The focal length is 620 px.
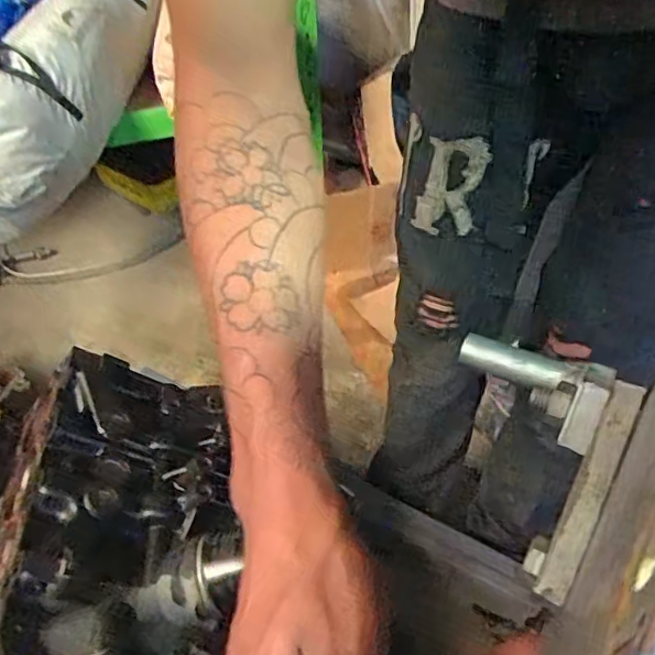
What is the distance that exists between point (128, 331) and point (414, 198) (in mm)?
973

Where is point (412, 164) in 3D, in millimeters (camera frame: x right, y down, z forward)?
(79, -154, 594)

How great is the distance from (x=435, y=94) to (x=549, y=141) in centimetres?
10.8

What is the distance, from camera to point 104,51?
3.996 feet

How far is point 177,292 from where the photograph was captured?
1.504m

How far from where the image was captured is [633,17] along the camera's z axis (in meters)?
0.462

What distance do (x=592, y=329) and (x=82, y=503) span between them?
47.1 centimetres

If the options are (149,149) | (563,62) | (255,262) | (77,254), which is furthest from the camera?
(77,254)

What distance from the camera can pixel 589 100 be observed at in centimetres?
49.6

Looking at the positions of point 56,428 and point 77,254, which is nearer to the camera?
point 56,428

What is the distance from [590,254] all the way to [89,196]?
135.7 centimetres

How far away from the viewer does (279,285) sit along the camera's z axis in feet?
0.990

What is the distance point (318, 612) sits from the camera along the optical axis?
0.738ft

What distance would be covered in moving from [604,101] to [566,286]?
0.507 feet

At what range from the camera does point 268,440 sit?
272mm

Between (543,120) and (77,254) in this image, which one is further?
(77,254)

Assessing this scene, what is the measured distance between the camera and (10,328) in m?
1.418

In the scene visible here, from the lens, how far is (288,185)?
32.4cm

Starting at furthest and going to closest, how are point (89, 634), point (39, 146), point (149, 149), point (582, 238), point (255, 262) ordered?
point (149, 149), point (39, 146), point (582, 238), point (89, 634), point (255, 262)

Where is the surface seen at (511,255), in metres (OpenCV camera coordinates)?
(0.167, -0.065, 0.575)

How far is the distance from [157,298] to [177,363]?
0.944 ft

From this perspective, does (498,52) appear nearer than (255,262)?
No

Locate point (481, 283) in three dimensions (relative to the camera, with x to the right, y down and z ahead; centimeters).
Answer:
(14.5, -4.1, 59.5)
